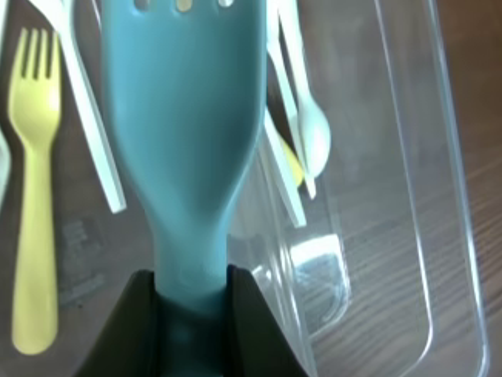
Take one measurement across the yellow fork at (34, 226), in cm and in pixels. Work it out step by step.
Actual size: about 16.7 cm
Edges: (34, 30), (34, 353)
Size in the image = 353 - 30 = 323 px
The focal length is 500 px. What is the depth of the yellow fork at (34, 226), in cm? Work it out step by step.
Distance = focal length * actual size / size in the image = 500 * 16.7 / 323 = 25.9 cm
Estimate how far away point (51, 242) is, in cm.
26.2
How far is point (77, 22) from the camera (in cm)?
26.9
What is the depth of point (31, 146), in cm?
25.4
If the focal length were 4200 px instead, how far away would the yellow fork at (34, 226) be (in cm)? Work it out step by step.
Distance = focal length * actual size / size in the image = 4200 * 16.7 / 323 = 217.2 cm
